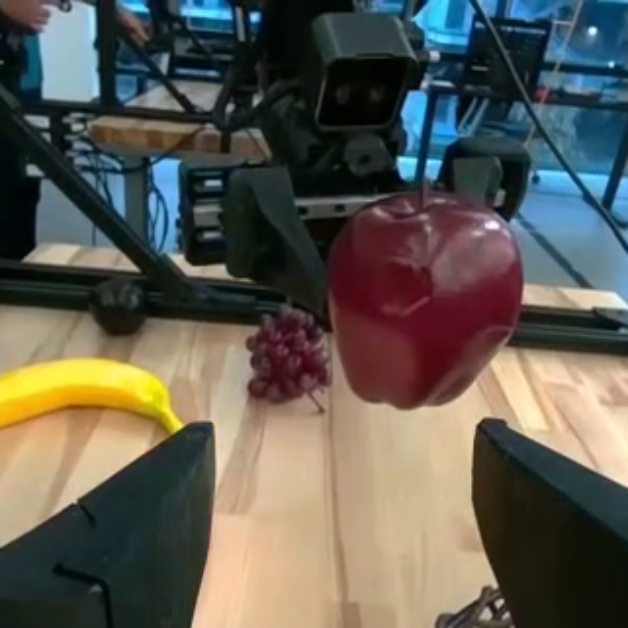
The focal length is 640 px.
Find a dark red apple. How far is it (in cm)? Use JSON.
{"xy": [425, 265], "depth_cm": 23.4}
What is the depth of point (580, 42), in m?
3.972
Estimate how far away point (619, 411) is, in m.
0.576
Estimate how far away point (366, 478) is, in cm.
46.8
